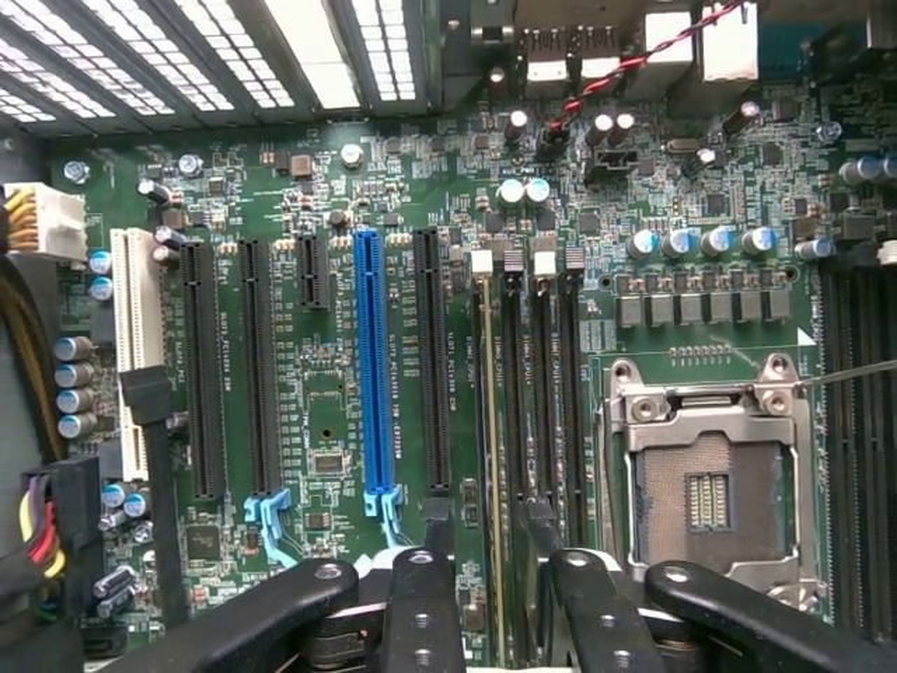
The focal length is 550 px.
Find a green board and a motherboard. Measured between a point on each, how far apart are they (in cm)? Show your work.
Green board: at (324, 211), depth ~ 19.8 cm
Motherboard: at (324, 295), depth ~ 19.2 cm
Difference in the image plane ~ 3.1 cm
Depth difference = 19.8 - 19.2 = 0.6 cm
Straight-line distance = sqrt(difference in the image plane**2 + depth difference**2) = sqrt(3.1**2 + 0.6**2) = 3.2 cm
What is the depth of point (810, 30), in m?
0.183
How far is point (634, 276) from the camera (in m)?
0.197
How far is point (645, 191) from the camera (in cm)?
19.7
